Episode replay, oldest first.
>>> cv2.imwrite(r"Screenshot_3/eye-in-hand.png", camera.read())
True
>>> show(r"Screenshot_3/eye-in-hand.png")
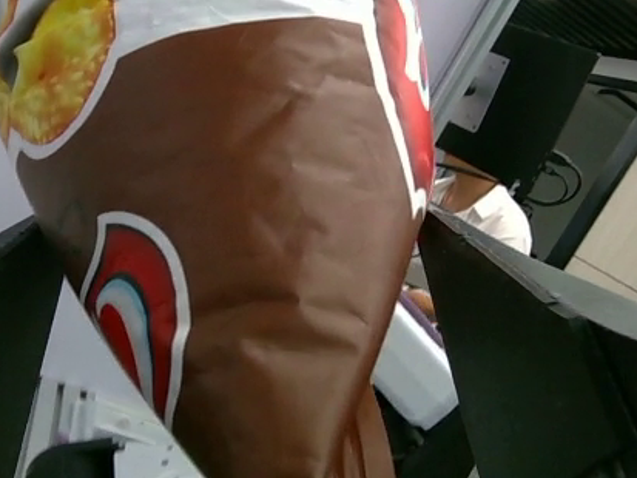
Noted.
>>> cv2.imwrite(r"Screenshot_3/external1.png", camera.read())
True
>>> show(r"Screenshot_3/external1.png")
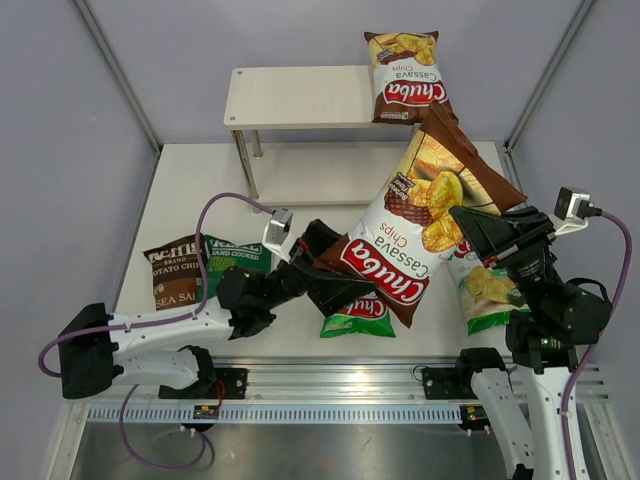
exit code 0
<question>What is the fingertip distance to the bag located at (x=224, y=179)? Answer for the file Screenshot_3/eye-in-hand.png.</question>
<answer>Around 0.060 m.</answer>
